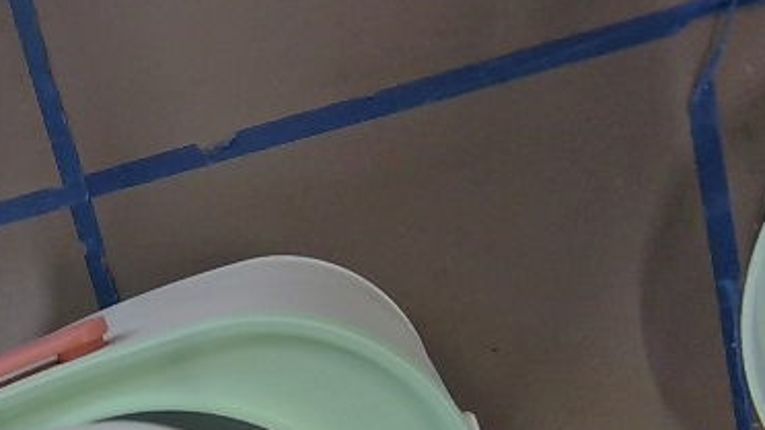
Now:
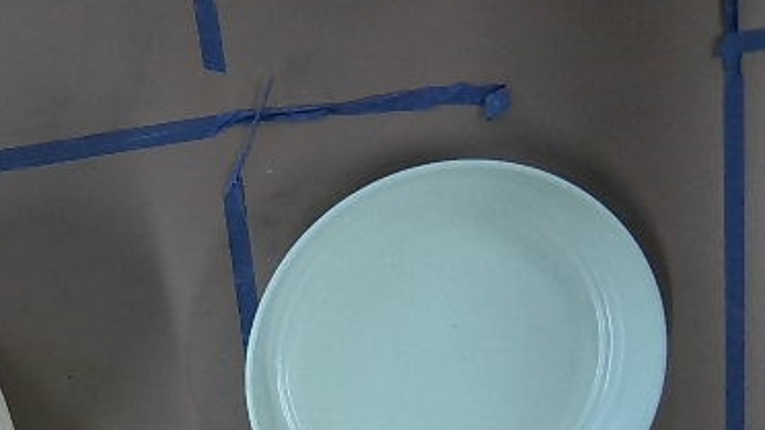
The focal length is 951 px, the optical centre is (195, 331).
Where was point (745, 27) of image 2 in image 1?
out of view
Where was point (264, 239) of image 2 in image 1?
[743, 156]
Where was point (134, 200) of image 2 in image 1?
[573, 126]
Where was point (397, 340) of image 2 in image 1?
out of view
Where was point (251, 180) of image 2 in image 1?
[726, 83]
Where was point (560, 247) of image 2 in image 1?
out of view
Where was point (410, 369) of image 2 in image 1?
out of view
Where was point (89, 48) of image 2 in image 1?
out of view
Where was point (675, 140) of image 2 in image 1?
out of view
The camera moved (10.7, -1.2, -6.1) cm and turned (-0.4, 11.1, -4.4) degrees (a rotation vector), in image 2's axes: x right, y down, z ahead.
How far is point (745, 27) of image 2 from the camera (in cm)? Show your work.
In image 1: out of view, so can't triangulate
Depth by eye ≈ 43.6 cm
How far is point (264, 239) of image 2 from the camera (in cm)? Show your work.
In image 1: (743, 156)
Lens distortion: small
Corrected for the turn = (743, 156) rotated by (0.4, -11.1, 4.4) degrees = (531, 197)
Disparity in x = 531 - 264 = 267 px
Pixels from centre = 531 - 195 = 336 px
Depth = (focal length × move right - pixels from centre × move ahead) / disparity = (951 × 10.7 - 336 × (-6.1)) / 267 = (10175.7 - (-2049.6)) / 267 = 12225.3 / 267 = 45.8 cm
